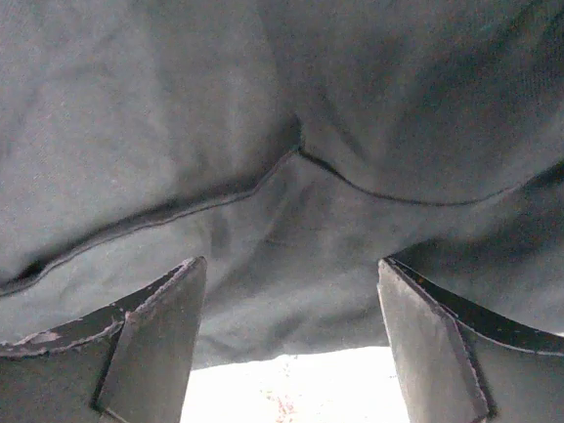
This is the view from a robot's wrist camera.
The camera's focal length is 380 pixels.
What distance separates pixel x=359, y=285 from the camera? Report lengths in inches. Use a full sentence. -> Along the camera's viewing axis, pixel x=359, y=285 is 6.4 inches out.
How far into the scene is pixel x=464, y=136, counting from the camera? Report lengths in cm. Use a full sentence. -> In this image, the depth of pixel x=464, y=136 is roughly 11.4 centimetres.
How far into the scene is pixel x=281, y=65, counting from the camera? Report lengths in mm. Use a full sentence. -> Along the camera's viewing axis, pixel x=281, y=65 is 120 millimetres out.
